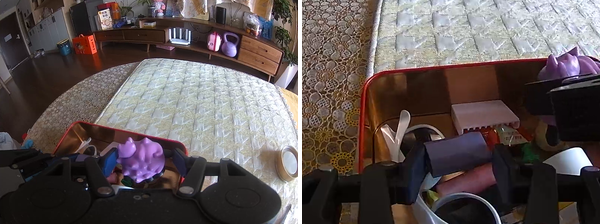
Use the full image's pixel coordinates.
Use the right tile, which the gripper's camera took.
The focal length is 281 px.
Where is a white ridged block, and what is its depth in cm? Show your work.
Position in the image: (484, 117)
Endpoints: (453, 120), (509, 109)
Size in pixels = √((509 - 453)² + (120 - 109)²) = 57 px
Real size ≈ 4.3 cm
Distance from the camera = focal length × real size / size in pixels = 281 × 4.3 / 57 = 21.2 cm
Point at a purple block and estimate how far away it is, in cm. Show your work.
Position in the image: (456, 152)
Endpoints: (455, 137), (462, 171)
Size in pixels = √((462 - 455)² + (171 - 137)²) = 35 px
Real size ≈ 1.8 cm
Distance from the camera = focal length × real size / size in pixels = 281 × 1.8 / 35 = 14.5 cm
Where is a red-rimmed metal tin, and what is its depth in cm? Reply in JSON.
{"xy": [372, 92], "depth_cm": 17.6}
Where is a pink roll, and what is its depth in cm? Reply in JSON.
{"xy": [468, 180], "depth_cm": 16.4}
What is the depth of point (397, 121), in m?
0.205
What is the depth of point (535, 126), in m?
0.219
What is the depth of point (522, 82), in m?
0.210
